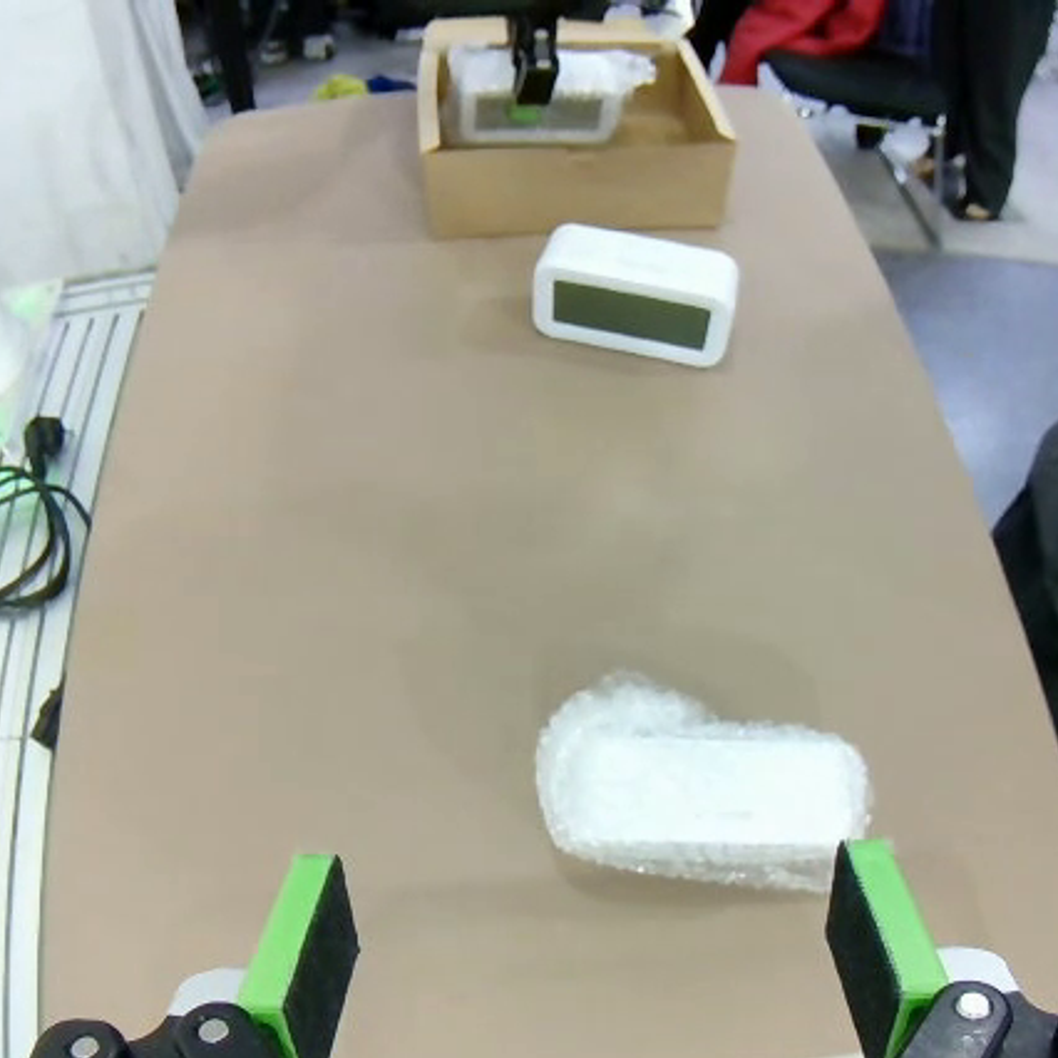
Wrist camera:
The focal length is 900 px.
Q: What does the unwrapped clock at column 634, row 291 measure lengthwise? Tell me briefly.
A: 13 cm or so.
